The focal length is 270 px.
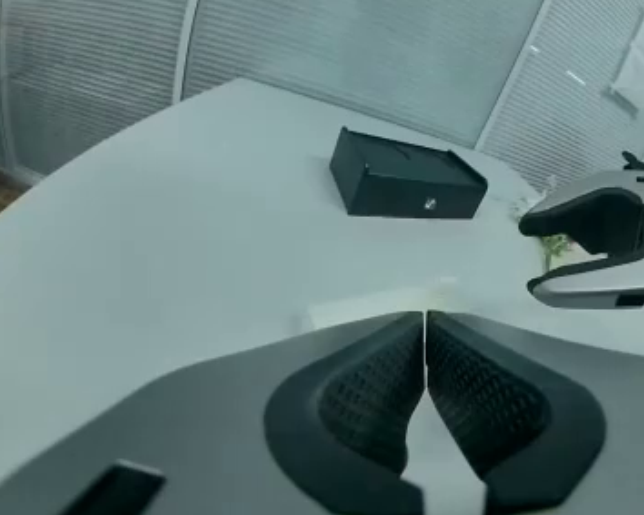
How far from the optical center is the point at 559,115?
75.9 centimetres

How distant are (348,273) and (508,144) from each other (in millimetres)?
1029

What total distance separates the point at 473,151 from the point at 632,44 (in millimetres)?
1008

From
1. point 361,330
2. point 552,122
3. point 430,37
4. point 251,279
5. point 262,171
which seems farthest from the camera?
point 552,122

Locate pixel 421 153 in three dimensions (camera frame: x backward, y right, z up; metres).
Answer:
(-0.470, 0.180, 0.193)

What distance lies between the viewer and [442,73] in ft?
2.43

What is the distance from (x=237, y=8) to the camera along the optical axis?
68.6 centimetres

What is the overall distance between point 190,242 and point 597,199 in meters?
0.38

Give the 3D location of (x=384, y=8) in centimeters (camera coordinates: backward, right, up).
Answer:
(-62.9, 13.6, 76.9)

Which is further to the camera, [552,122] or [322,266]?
[552,122]

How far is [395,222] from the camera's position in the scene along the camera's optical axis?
1.329 feet

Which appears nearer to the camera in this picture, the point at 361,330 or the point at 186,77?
the point at 361,330

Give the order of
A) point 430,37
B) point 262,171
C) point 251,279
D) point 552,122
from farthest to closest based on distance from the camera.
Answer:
point 552,122 > point 430,37 > point 262,171 > point 251,279

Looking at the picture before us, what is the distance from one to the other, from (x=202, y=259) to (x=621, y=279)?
0.34 meters

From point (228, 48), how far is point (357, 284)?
0.91m

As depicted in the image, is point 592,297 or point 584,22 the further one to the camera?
point 584,22

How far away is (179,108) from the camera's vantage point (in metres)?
0.53

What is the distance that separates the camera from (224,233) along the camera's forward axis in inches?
12.68

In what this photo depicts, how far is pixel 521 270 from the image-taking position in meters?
0.37

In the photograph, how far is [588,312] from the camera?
12.32 inches

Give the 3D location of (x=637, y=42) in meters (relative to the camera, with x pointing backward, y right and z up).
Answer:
(-0.427, 1.360, 0.918)

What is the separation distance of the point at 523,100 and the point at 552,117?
191mm

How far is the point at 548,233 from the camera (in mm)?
177
